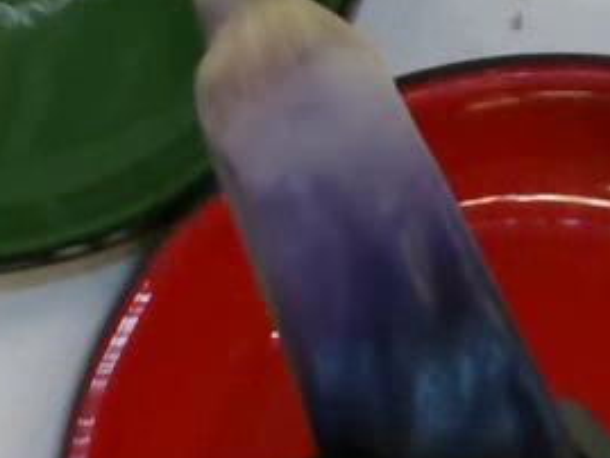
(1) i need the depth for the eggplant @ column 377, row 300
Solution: 0.173 m
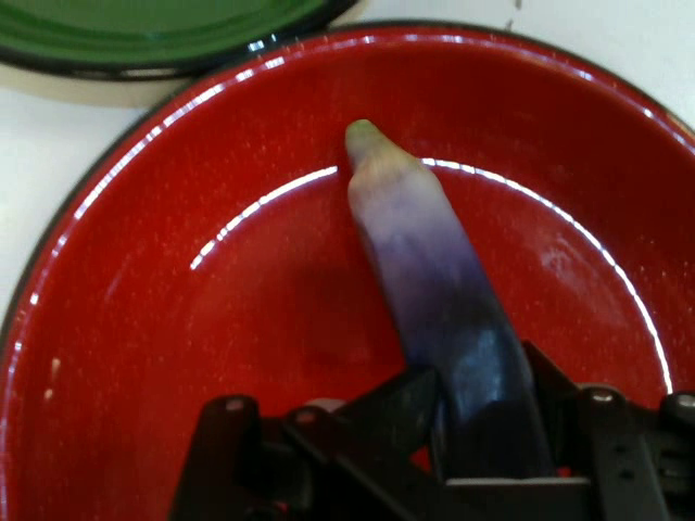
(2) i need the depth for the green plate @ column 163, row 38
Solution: 0.215 m
